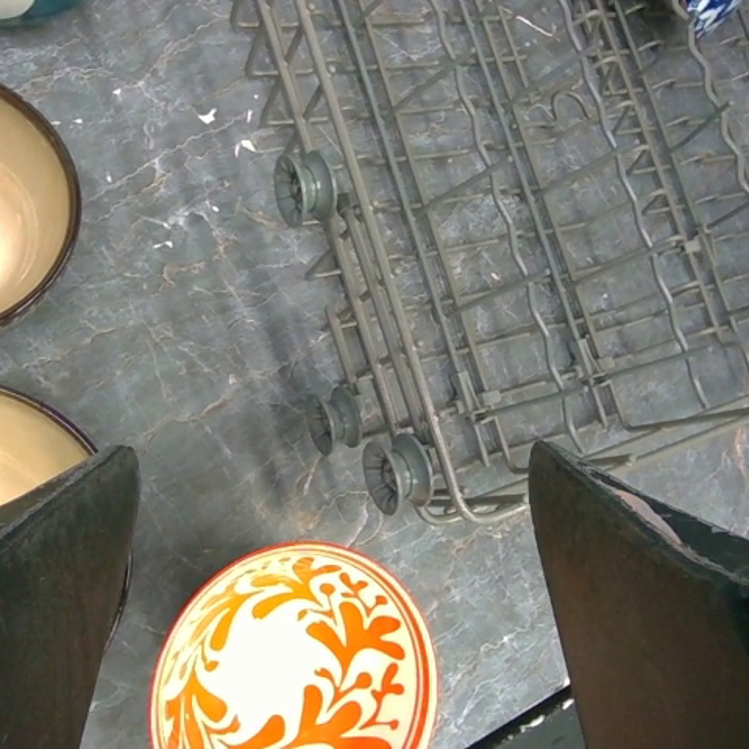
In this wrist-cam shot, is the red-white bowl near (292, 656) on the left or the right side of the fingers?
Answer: Pretty sure it's left.
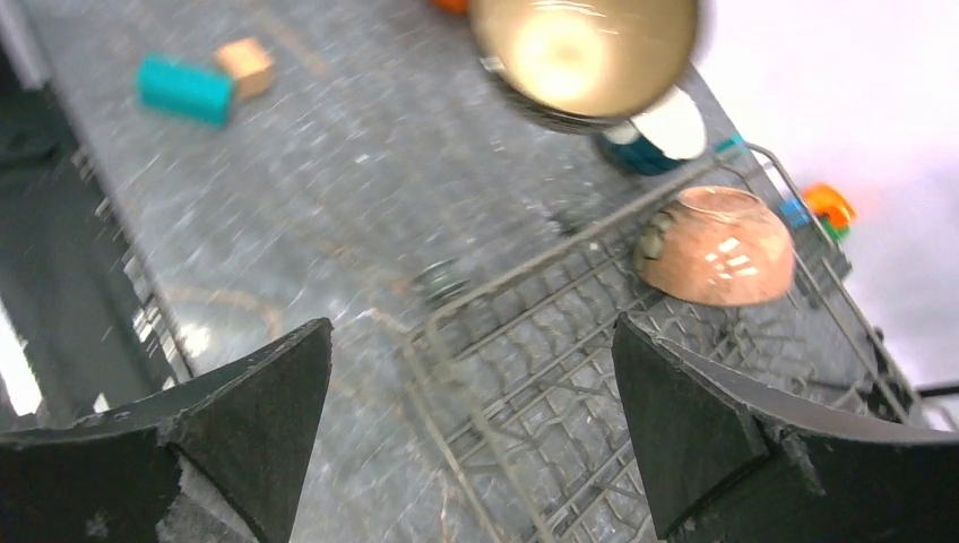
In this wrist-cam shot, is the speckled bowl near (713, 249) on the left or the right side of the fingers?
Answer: Pretty sure it's right.
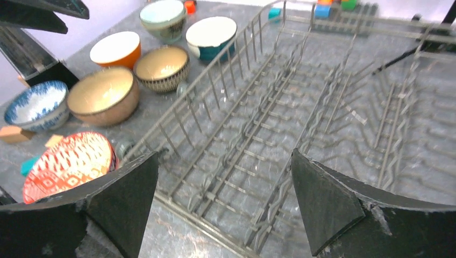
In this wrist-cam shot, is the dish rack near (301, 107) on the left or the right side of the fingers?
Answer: Pretty sure it's right.
